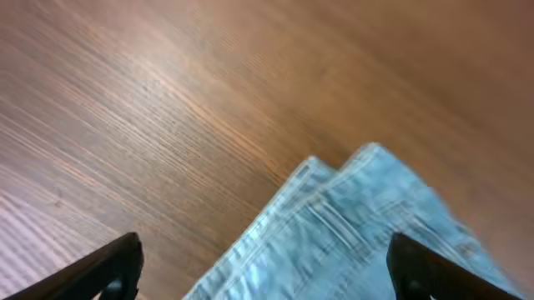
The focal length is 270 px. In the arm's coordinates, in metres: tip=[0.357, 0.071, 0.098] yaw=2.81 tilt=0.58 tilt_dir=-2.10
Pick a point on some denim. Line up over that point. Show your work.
Denim: pixel (306, 254)
Going straight down, the gripper lands at: (246, 211)
Error right in the picture ≈ 0.047 m
Error up in the picture ≈ -0.032 m
Picture right, in the arm's axes = (cos(yaw), sin(yaw)) = (cos(2.81), sin(2.81)) = (-0.946, 0.326)
Picture up, in the arm's axes = (-sin(yaw), cos(yaw)) = (-0.326, -0.946)
Move = error right × picture right + error up × picture up = 0.047 × (-0.946, 0.326) + (-0.032) × (-0.326, -0.946) = (-0.034, 0.046) m
New position = tip + move = (0.357, 0.071) + (-0.034, 0.046) = (0.323, 0.117) m
Length of the move = √((-0.034)² + 0.046²) = 0.057 m
Already lined up (within 0.02 m)? 0.057 ≥ 0.02, so no
